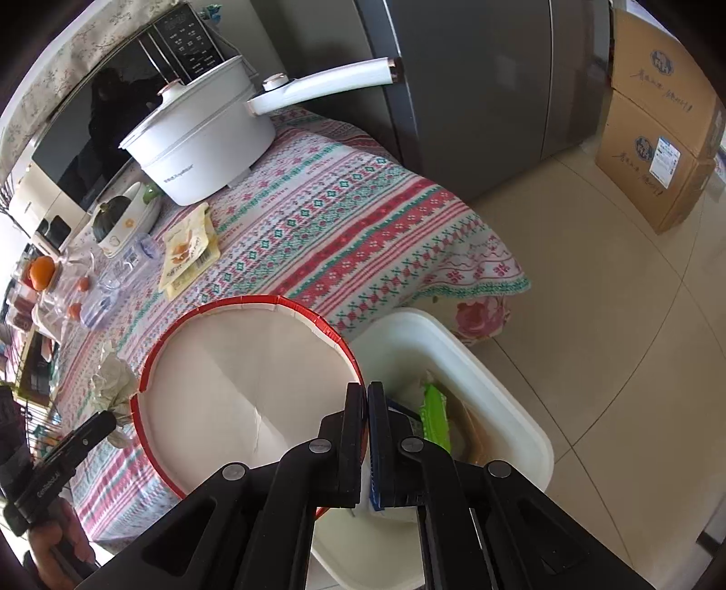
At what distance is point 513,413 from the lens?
19.6 cm

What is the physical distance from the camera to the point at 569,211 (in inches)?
20.63

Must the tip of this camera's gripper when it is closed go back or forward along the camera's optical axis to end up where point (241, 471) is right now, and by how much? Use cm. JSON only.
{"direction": "back", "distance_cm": 6.4}

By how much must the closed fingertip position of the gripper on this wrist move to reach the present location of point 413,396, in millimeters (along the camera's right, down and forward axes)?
(72, 80, 279)

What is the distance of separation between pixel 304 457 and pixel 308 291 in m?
0.172

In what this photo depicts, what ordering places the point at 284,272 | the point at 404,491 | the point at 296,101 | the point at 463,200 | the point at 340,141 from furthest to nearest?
the point at 463,200, the point at 340,141, the point at 296,101, the point at 284,272, the point at 404,491

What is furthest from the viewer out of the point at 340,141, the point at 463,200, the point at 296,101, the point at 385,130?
the point at 463,200

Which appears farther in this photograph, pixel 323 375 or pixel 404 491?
pixel 323 375

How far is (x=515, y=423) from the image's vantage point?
20.0cm

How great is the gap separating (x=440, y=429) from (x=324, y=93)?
451mm

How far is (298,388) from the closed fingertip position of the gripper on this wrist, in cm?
3.5

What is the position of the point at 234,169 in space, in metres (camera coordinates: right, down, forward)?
(-0.189, -0.217, 0.332)

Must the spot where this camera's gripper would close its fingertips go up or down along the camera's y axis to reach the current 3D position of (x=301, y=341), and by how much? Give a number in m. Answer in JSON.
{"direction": "up", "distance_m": 0.025}

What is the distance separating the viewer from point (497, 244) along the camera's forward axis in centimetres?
24.5

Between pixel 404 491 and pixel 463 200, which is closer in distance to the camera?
pixel 404 491

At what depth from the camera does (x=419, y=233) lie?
223 mm

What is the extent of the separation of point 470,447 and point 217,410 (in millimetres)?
313

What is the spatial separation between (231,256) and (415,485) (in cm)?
29.3

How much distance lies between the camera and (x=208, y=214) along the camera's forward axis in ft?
1.080

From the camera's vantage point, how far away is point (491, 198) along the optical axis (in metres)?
0.586

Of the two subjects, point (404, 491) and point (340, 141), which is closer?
point (404, 491)

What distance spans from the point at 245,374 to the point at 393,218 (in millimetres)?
180

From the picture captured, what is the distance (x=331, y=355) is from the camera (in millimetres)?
141

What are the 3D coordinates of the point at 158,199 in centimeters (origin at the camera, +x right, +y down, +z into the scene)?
(-39.2, -22.9, 38.7)

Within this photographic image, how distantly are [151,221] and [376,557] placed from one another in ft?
2.013

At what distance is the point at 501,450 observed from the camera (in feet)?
0.901

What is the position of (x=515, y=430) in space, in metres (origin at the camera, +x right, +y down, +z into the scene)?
(0.135, 0.100, 0.210)
